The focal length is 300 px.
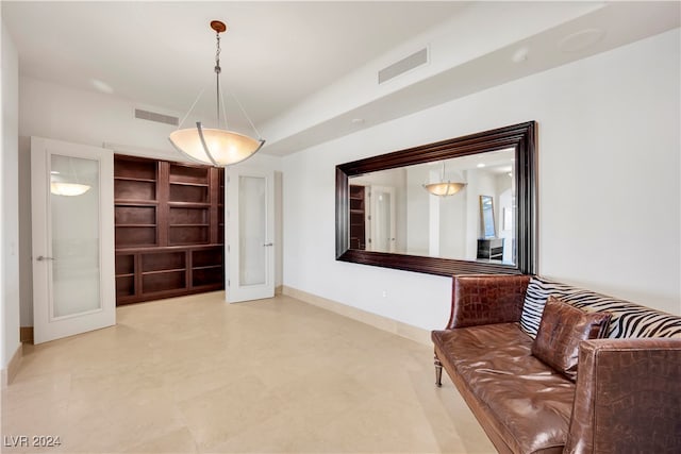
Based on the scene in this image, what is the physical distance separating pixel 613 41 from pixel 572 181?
96cm

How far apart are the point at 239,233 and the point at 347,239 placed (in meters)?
1.98

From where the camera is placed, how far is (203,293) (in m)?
5.49

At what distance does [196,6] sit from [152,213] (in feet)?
12.6

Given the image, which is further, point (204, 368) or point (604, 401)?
point (204, 368)

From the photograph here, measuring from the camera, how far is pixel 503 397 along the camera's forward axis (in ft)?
4.63

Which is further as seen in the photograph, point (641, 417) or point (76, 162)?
point (76, 162)

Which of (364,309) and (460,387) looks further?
(364,309)

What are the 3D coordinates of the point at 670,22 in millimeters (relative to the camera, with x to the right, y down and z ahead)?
(2072, -1281, 1888)

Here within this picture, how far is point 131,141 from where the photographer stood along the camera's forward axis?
14.4 feet

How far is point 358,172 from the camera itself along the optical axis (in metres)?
4.09

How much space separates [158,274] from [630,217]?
6193mm

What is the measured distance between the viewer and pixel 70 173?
360 centimetres

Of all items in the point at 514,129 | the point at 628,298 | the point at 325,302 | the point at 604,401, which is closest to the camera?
the point at 604,401

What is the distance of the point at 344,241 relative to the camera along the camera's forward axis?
4.31 meters

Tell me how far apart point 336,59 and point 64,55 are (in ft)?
9.14

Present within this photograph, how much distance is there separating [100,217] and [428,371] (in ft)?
13.8

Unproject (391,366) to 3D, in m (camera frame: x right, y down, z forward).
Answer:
(0.46, 1.28, 2.75)

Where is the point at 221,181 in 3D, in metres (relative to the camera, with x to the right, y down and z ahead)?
(-2.27, -0.88, 5.76)

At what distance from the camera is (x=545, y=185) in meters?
2.49

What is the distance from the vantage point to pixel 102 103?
4094mm

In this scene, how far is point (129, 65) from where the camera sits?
327 centimetres

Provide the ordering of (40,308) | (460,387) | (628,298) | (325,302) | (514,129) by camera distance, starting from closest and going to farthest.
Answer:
1. (460,387)
2. (628,298)
3. (514,129)
4. (40,308)
5. (325,302)
